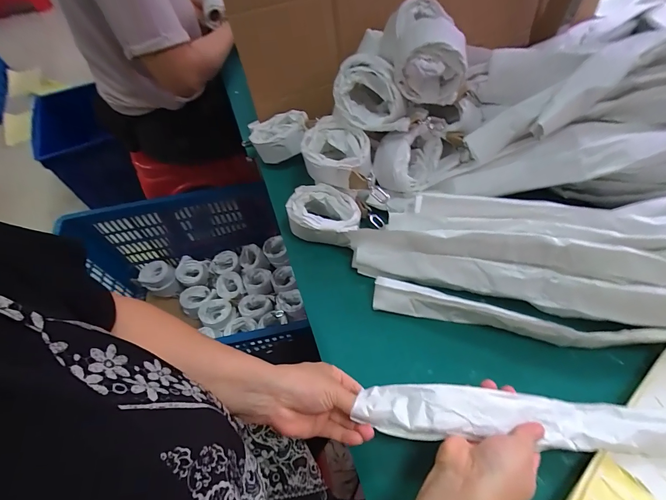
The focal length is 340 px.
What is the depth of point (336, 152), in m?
0.479
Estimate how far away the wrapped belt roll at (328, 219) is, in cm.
49.5
